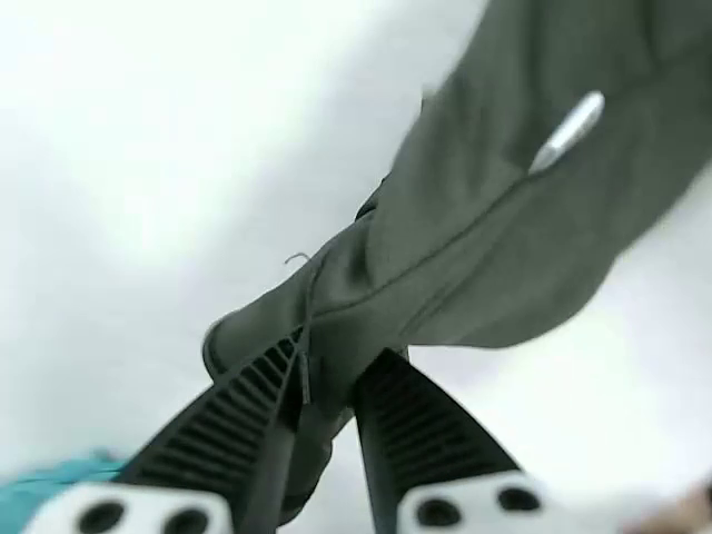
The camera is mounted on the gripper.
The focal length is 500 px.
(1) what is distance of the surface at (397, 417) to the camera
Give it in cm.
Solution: 9.9
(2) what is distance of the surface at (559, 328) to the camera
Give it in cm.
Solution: 22.8
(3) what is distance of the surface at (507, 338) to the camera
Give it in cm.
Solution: 22.7
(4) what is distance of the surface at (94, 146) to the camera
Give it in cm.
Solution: 22.3
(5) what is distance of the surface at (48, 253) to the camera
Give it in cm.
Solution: 24.6
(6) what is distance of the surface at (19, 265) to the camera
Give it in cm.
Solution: 24.9
